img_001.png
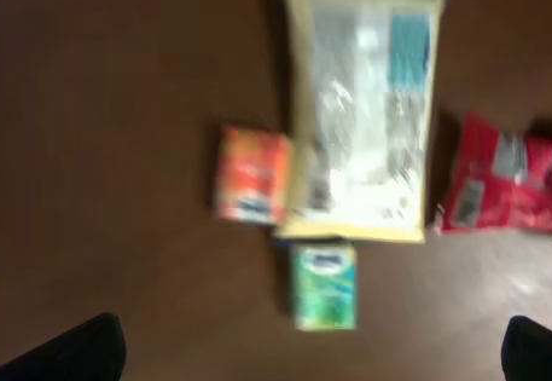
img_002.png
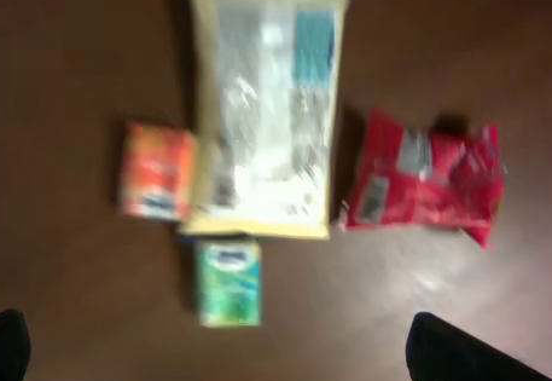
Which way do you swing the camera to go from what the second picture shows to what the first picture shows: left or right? left
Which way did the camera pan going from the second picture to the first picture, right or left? left
